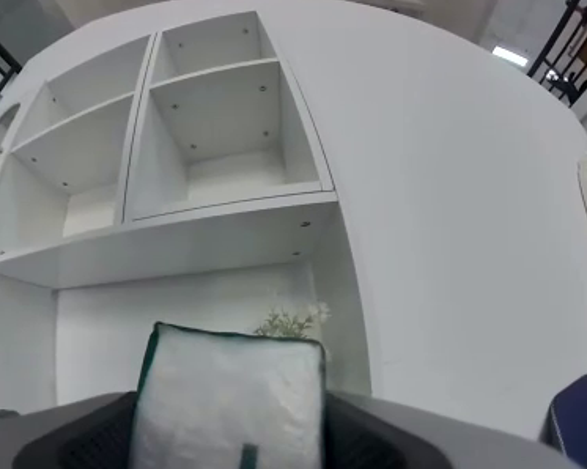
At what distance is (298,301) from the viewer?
0.485 m

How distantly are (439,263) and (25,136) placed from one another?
1.093 metres

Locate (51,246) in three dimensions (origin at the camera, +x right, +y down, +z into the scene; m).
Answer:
(-0.362, 0.002, 0.245)

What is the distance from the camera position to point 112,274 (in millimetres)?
405

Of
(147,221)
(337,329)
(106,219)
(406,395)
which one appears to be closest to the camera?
(147,221)

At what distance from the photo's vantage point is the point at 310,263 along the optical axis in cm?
51.2

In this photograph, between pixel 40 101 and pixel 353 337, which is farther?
pixel 40 101

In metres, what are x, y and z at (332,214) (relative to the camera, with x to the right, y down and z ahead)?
(0.052, -0.026, 0.327)

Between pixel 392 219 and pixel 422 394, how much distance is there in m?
0.377

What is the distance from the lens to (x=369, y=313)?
0.819 feet

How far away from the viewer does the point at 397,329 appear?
46.8 centimetres

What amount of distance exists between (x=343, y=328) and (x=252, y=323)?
21.6 centimetres

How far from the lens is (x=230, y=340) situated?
0.260 ft

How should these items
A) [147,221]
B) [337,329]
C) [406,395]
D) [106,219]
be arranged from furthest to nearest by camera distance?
1. [106,219]
2. [406,395]
3. [337,329]
4. [147,221]

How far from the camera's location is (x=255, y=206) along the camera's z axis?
290 millimetres

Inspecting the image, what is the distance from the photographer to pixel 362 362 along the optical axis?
9.68 inches

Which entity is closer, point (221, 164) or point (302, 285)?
point (302, 285)

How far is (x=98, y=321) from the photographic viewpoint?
1.363ft

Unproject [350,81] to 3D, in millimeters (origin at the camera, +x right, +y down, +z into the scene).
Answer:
(206, -506, 772)

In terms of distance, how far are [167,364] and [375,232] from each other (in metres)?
0.533

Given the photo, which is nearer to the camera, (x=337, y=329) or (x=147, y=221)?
(x=147, y=221)

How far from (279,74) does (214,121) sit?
0.174 metres

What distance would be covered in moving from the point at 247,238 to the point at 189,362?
29.4 centimetres
